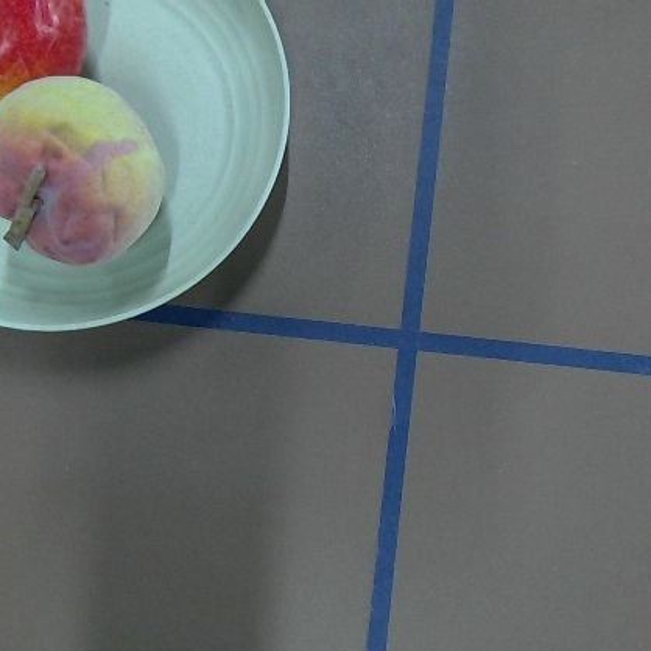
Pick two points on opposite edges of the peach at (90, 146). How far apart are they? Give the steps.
Physical size ≈ 6.2 cm
Edge pixels: (34, 203), (130, 108)
Size in the image = sqrt((130 - 34)^2 + (203 - 108)^2) = 135 px
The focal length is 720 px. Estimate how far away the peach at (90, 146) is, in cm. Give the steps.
Distance from the camera = focal length * physical size / size in the image = 720 * 6.2 / 135 = 33.1 cm
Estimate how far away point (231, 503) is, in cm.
37.7
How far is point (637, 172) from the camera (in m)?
0.398
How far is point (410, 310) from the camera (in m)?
0.388
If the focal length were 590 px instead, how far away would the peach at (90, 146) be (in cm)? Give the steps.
Distance from the camera = focal length * physical size / size in the image = 590 * 6.2 / 135 = 27.1 cm
